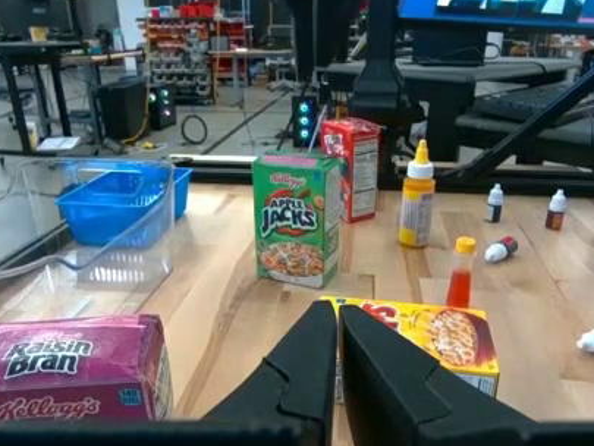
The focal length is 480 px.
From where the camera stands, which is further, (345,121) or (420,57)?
(420,57)

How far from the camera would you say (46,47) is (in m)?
2.997

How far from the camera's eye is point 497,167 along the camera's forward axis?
79.0 cm

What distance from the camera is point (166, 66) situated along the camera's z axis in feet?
12.957

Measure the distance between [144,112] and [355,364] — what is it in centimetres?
379.9

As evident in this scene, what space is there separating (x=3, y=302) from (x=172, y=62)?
3849mm

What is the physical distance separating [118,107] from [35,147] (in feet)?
2.002

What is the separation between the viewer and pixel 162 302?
468 mm

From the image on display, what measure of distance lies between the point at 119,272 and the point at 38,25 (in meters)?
3.356

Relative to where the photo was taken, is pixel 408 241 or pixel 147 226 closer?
pixel 147 226

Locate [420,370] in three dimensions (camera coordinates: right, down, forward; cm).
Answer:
(1.9, 2.3, 7.2)

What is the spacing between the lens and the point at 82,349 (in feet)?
0.594

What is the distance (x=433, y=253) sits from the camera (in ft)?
1.827

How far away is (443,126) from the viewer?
3.225ft

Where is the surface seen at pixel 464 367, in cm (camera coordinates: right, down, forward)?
(9.8, 8.5, 27.5)

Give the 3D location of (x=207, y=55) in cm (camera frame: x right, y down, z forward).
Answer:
(-73.1, -137.1, 392.0)

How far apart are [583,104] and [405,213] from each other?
419 mm

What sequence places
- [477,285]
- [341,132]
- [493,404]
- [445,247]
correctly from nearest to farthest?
1. [493,404]
2. [477,285]
3. [445,247]
4. [341,132]

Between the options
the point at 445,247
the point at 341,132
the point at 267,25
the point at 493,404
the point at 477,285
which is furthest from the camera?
the point at 267,25

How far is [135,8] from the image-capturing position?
3.976m

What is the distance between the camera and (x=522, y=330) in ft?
1.393

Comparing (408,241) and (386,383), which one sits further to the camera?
(408,241)

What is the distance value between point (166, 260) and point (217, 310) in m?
0.106
